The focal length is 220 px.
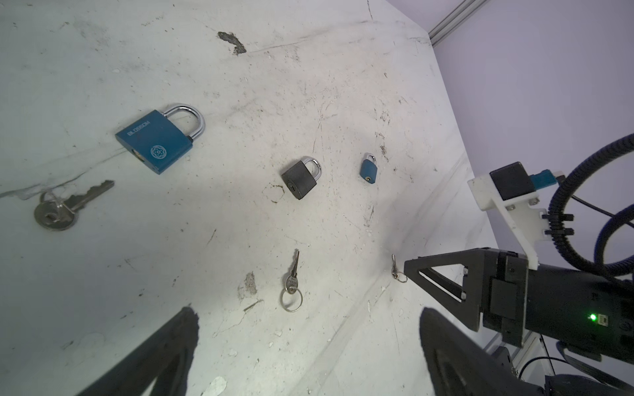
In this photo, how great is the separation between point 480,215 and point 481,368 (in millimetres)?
565

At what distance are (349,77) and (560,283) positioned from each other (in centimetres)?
34.0

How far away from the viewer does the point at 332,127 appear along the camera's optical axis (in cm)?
31.0

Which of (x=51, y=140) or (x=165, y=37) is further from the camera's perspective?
(x=165, y=37)

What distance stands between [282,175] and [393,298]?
0.674 ft

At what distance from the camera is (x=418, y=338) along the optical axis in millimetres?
295

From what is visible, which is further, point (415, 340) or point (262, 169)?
point (415, 340)

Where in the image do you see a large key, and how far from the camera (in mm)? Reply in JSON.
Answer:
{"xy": [65, 208], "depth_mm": 144}

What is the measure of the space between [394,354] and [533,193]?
0.21 m

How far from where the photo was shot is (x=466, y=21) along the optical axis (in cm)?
61.8

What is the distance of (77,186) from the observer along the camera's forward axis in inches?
5.98

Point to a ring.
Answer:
(291, 300)

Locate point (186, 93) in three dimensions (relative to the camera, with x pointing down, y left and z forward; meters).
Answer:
(-0.090, 0.117, 0.210)

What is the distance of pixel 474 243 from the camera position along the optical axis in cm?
46.1

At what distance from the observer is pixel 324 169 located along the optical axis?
0.924ft

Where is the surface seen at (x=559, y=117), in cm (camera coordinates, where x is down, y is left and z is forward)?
(-15.8, -54.3, 48.6)

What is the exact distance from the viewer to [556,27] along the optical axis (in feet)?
1.58

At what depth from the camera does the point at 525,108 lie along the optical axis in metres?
0.53

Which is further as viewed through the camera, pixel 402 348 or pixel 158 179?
pixel 402 348
